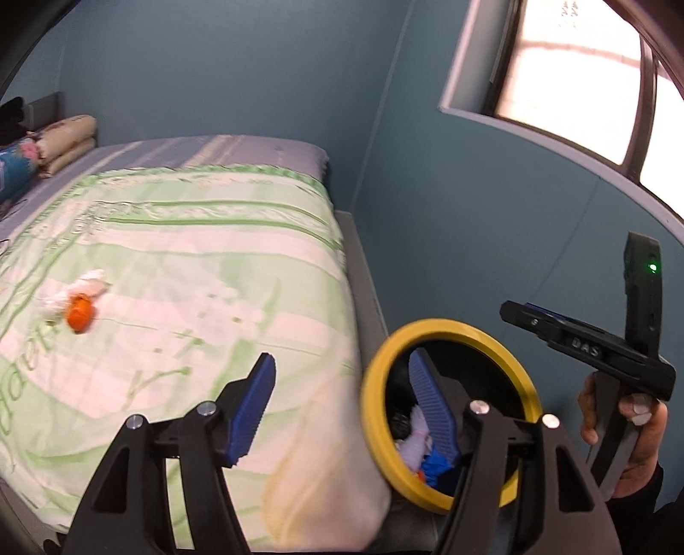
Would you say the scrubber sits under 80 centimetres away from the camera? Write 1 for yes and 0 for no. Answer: I don't see any scrubber in this image.
